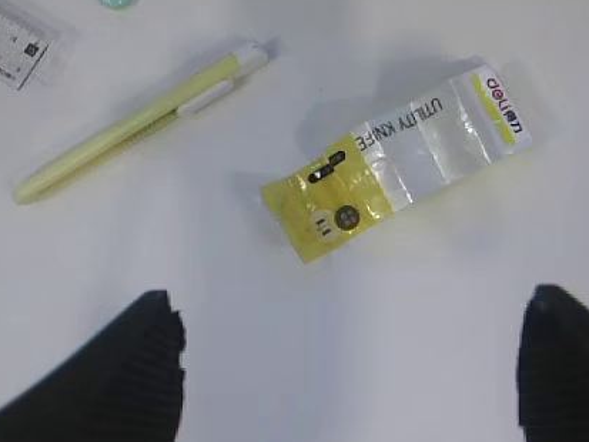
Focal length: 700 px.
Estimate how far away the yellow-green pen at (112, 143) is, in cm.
30.7
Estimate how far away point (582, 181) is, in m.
0.311
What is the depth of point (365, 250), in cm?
31.3
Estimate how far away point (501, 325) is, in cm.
30.7
